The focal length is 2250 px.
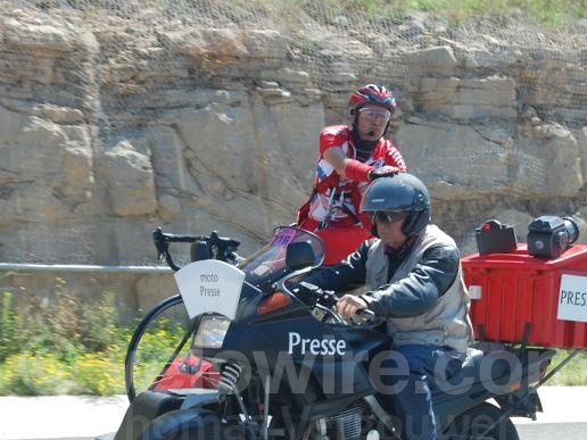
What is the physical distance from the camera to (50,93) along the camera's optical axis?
24.1m

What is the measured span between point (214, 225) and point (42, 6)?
10.2 feet

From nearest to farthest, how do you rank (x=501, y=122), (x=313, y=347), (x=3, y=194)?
(x=313, y=347), (x=3, y=194), (x=501, y=122)

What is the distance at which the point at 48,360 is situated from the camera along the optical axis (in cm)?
2050

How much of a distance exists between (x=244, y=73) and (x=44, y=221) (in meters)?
3.64

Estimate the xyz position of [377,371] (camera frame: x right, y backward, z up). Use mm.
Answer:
(439, -11792, -795)

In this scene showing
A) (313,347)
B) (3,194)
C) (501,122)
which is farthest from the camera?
(501,122)

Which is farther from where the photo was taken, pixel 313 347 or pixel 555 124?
pixel 555 124

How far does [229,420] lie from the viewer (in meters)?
11.1

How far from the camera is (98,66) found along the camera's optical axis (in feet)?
81.1

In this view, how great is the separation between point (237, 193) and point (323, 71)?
2231 mm

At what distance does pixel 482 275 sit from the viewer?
13536 millimetres

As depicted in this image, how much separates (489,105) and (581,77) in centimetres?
207

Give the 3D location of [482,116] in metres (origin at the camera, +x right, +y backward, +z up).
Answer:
(2.39, -28.32, 1.30)

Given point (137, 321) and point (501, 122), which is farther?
point (501, 122)

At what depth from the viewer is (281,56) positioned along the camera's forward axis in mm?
26297

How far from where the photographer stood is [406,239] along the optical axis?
481 inches

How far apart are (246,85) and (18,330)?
5.15m

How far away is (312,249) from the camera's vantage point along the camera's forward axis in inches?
435

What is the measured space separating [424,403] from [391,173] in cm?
156

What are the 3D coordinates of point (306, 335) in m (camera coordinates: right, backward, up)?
(0.06, -11.16, -0.58)

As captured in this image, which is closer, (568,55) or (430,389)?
(430,389)

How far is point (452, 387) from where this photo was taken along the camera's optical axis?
12.3 metres
